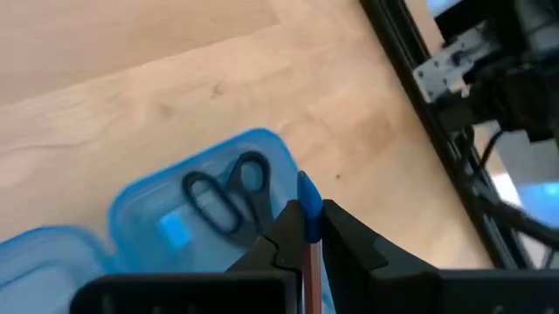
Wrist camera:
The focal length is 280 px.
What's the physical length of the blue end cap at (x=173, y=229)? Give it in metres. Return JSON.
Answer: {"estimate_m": 0.030}
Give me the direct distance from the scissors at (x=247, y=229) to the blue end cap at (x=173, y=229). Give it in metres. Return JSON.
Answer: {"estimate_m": 0.069}
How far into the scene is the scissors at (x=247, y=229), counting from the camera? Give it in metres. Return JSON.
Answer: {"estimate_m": 0.277}
